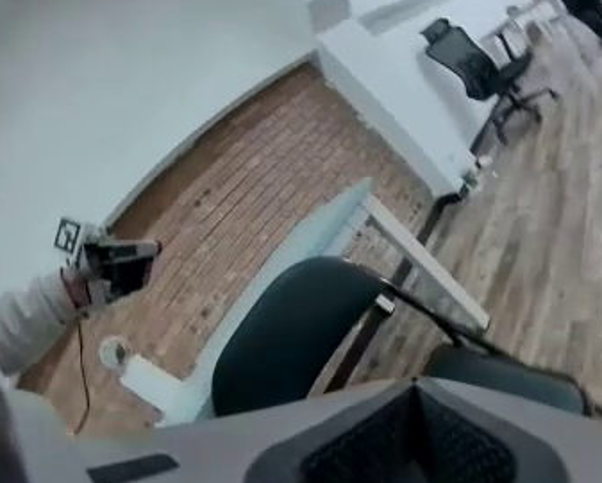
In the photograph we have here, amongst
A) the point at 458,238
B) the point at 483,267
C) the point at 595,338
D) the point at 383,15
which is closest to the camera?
the point at 595,338

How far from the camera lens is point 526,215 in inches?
40.48

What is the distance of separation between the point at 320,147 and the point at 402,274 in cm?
96.9

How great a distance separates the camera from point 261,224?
1.501 meters

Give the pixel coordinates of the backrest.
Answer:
(295, 321)

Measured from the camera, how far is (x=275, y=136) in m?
1.579

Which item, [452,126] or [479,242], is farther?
[452,126]

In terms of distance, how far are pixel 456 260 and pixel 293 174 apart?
105.1 centimetres

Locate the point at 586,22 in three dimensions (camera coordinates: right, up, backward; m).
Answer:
(2.320, 2.169, -1.122)

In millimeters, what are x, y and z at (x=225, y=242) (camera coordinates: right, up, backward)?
(-377, -4, -1439)

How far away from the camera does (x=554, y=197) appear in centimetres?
91.1

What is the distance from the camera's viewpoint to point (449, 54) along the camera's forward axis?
1.842m

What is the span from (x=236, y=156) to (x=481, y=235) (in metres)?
1.423

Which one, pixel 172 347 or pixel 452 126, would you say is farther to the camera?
pixel 452 126

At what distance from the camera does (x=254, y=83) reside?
4.722 feet

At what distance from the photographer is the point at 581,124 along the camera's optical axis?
986mm

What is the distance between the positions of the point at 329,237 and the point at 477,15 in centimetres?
426.1

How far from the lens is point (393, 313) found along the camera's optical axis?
156.0 cm
